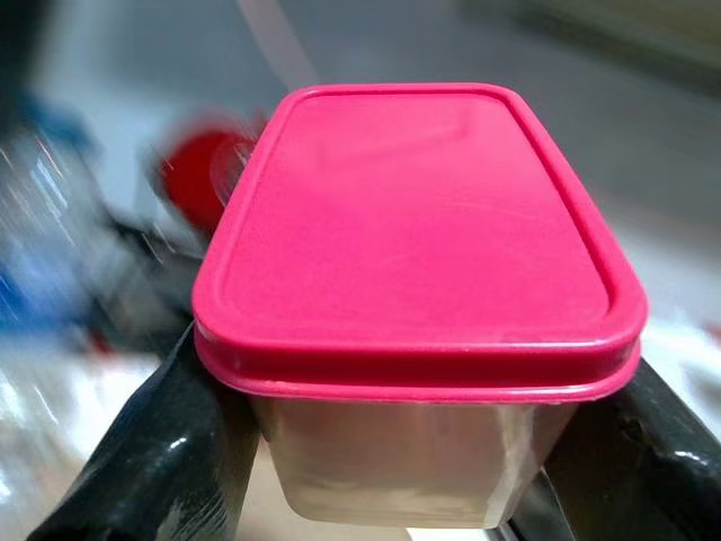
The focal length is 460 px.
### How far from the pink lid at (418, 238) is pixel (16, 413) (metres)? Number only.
0.251

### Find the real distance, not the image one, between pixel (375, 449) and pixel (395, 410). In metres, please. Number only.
0.013

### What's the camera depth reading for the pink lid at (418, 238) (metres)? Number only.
0.070

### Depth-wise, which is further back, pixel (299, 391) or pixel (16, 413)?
pixel (16, 413)

